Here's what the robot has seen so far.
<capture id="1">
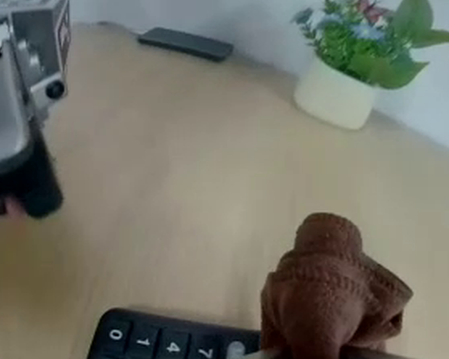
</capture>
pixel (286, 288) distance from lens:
9 centimetres
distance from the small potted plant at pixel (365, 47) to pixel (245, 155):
21 centimetres
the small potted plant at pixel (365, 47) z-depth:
26 centimetres
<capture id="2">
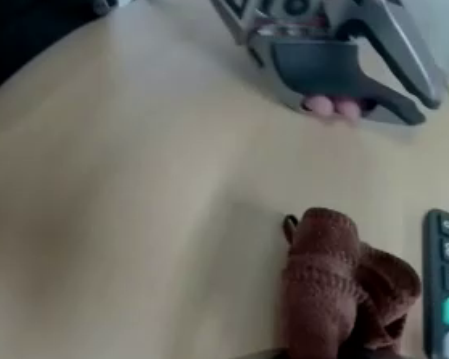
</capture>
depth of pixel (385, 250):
12 centimetres
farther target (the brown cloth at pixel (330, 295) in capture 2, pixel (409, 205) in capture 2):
Pixel (409, 205) in capture 2
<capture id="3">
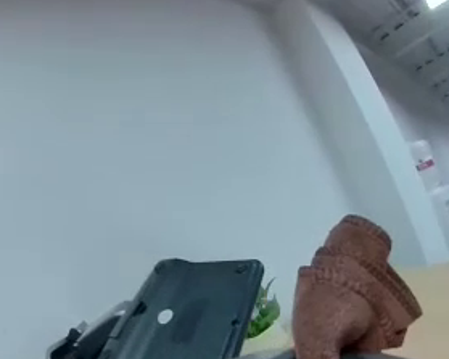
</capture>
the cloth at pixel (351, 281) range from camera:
8 centimetres
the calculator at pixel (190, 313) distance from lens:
18 centimetres
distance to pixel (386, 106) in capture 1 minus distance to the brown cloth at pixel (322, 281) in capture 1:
34 centimetres
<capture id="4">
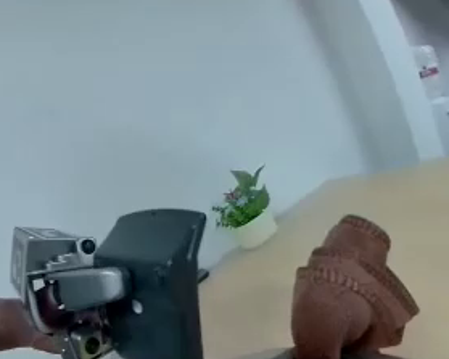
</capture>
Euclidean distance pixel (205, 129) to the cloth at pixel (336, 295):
82 centimetres
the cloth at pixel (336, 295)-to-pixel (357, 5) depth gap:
96 centimetres
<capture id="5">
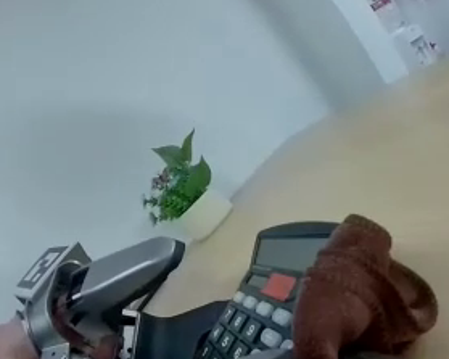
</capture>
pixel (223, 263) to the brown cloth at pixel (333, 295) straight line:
30 centimetres
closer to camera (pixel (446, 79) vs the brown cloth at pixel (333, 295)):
The brown cloth at pixel (333, 295)
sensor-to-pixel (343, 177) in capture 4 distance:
92 centimetres
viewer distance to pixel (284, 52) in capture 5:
108 centimetres
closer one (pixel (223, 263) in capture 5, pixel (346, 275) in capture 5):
Pixel (346, 275) in capture 5
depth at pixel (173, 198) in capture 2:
14 centimetres
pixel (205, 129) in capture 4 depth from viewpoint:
87 centimetres
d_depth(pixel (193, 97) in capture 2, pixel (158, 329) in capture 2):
9 centimetres
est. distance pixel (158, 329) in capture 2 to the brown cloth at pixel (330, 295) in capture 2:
8 centimetres
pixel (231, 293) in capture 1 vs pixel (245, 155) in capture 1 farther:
Pixel (245, 155) in capture 1
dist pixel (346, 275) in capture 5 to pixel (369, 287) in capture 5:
1 centimetre
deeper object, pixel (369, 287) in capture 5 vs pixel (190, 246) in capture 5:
Pixel (190, 246) in capture 5
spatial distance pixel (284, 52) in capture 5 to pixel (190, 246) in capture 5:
94 centimetres
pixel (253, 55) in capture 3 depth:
140 centimetres
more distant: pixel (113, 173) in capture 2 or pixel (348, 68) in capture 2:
Pixel (348, 68) in capture 2
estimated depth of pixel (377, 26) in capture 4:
106 centimetres
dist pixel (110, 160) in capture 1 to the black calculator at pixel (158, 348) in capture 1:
17 centimetres
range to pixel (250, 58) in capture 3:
137 centimetres
